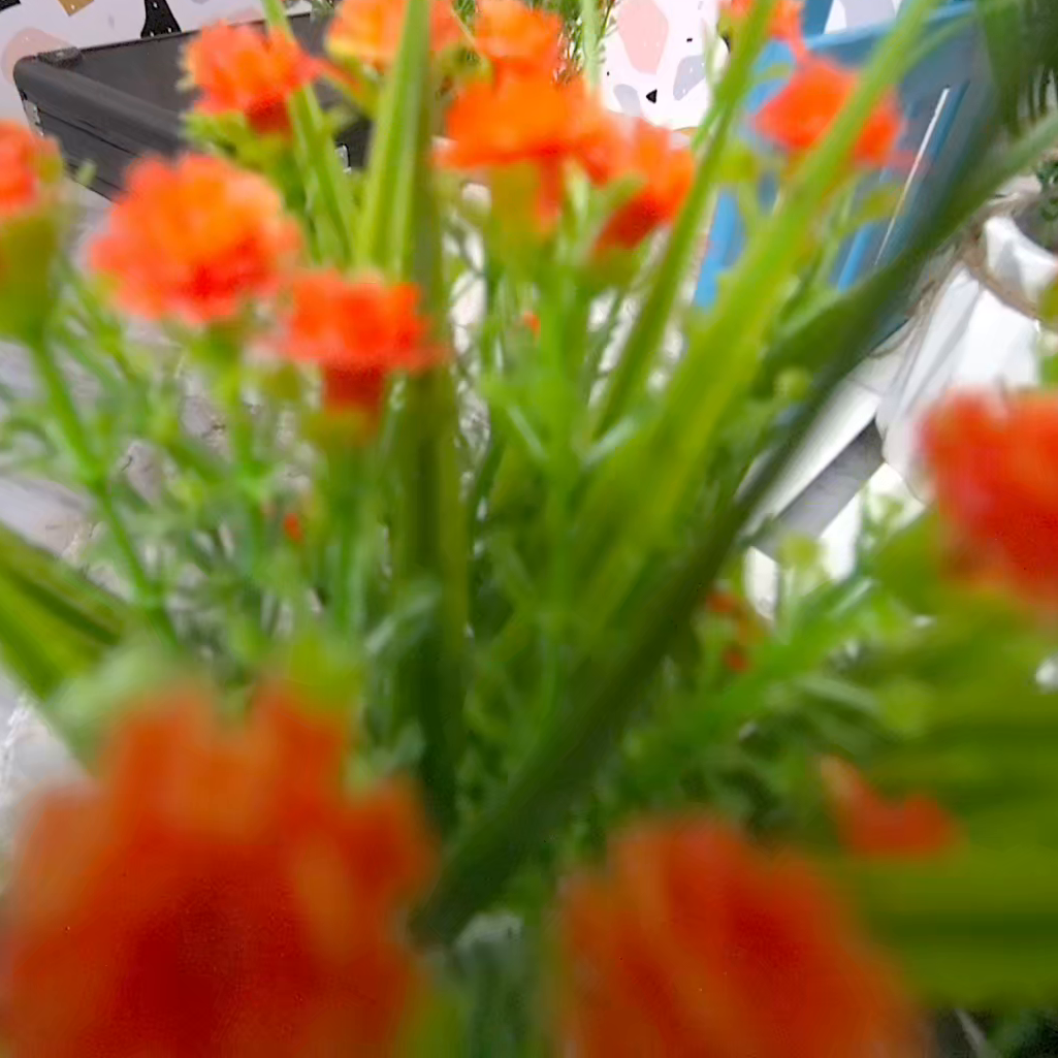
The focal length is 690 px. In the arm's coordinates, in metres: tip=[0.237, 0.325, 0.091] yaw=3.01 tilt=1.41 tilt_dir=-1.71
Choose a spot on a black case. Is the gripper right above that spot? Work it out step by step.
Black case: at (105, 100)
Going straight down, the gripper lands at: (481, 1030)
Gap right in the picture ≈ -0.216 m
Gap up in the picture ≈ 0.357 m
Picture right, in the arm's axes = (cos(yaw), sin(yaw)) = (cos(3.01), sin(3.01)) = (-0.991, 0.131)
Picture up, in the arm's axes = (-sin(yaw), cos(yaw)) = (-0.131, -0.991)
Move = gap right × picture right + gap up × picture up = -0.216 × (-0.991, 0.131) + 0.357 × (-0.131, -0.991) = (0.167, -0.382) m
Goal = tip + move = (0.237, 0.325) + (0.167, -0.382) = (0.404, -0.057) m
Length of the move = √(0.167² + (-0.382)²) = 0.417 m
Lined up (within 0.02 m)? 0.417 ≥ 0.02, so no
